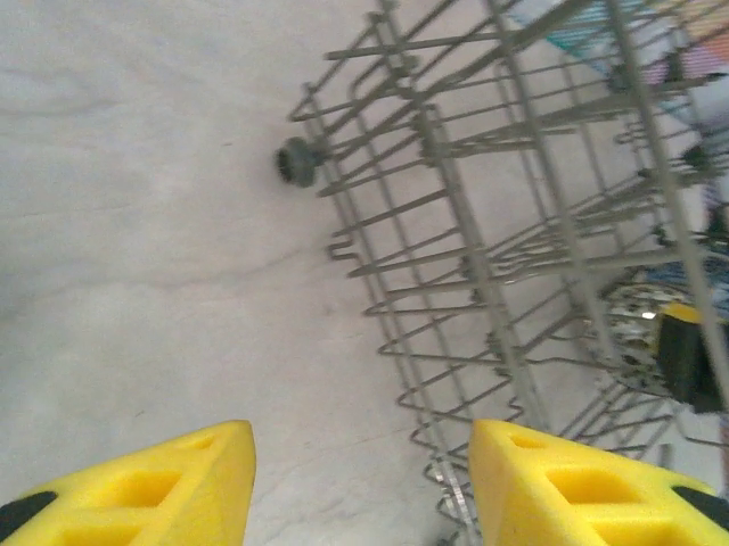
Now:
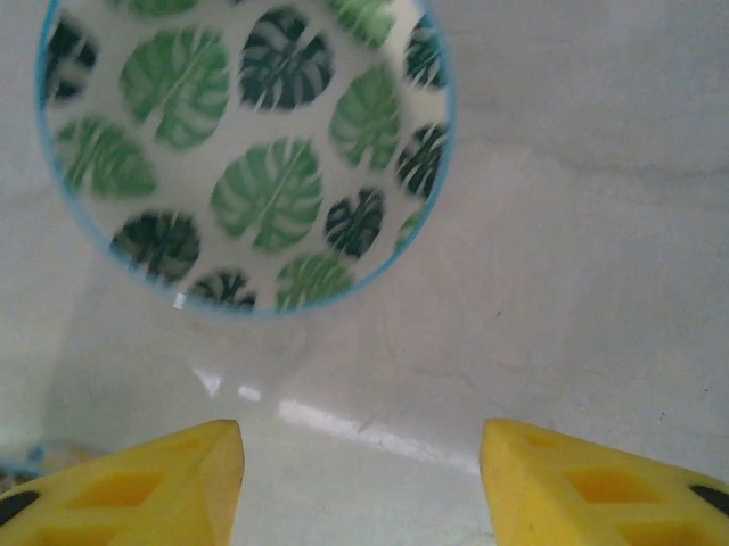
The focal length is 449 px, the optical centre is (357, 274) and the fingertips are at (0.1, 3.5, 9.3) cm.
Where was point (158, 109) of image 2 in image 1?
out of view
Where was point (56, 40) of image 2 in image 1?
out of view
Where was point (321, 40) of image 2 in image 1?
out of view
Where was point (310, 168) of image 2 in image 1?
out of view
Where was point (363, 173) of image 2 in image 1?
out of view
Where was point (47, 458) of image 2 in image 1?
out of view
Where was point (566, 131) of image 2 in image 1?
[148, 264]
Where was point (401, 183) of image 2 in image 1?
out of view
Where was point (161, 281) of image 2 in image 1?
out of view
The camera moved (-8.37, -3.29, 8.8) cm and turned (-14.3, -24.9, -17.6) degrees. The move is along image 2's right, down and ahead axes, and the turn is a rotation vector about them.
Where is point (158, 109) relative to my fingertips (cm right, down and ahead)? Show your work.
Match in image 1: out of view, so can't triangulate
Estimated depth ≈ 16.1 cm
Right of the camera = (x - centre x) · depth / focal length = (158 - 357) · 16.1 / 449 = -7.1 cm
Down from the camera = (y - centre y) · depth / focal length = (109 - 274) · 16.1 / 449 = -5.9 cm
Offset = (right, down, depth) - fingertips = (-7.1, -5.9, 16.1) - (0.1, 3.5, 9.3) = (-7.2, -9.4, 6.8) cm
Between the fingers? no
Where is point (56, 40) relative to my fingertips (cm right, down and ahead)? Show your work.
Match in image 1: out of view, so can't triangulate
Estimated depth ≈ 12.7 cm
Right of the camera ≈ -8.7 cm
Down from the camera ≈ -6.7 cm
Offset = (right, down, depth) - fingertips = (-8.7, -6.7, 12.7) - (0.1, 3.5, 9.3) = (-8.8, -10.2, 3.4) cm
Between the fingers? no
